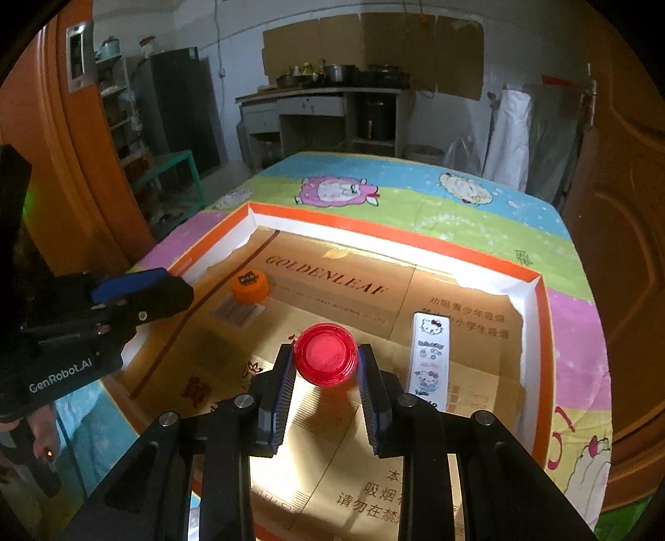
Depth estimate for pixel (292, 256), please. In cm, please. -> 23.9
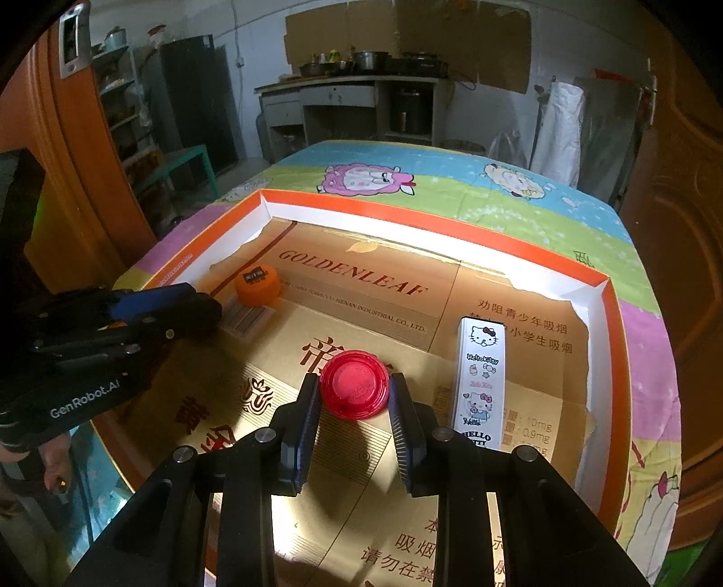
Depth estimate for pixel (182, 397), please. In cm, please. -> 13.4
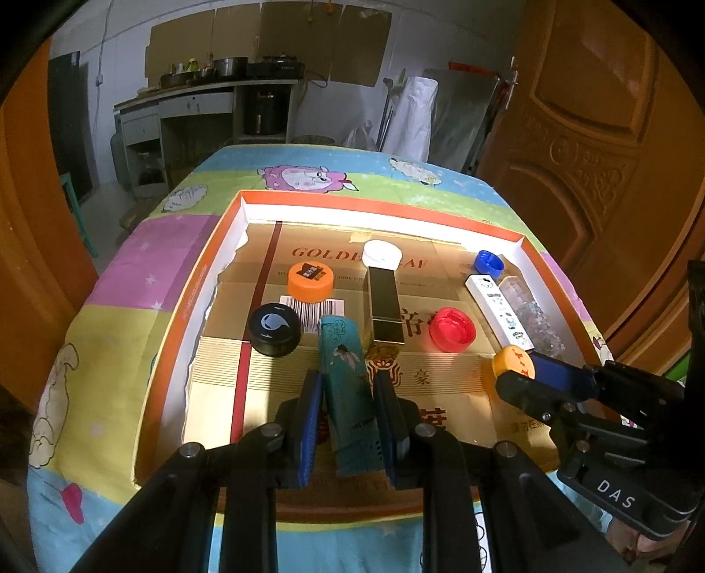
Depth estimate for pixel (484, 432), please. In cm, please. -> 13.6
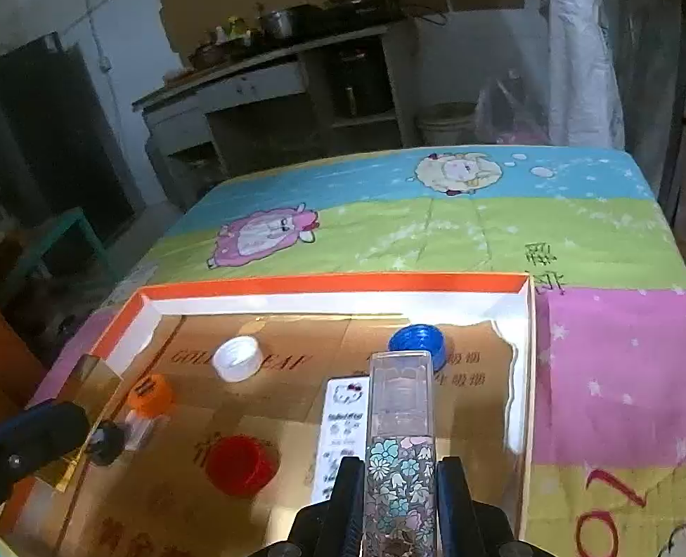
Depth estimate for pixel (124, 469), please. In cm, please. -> 22.3
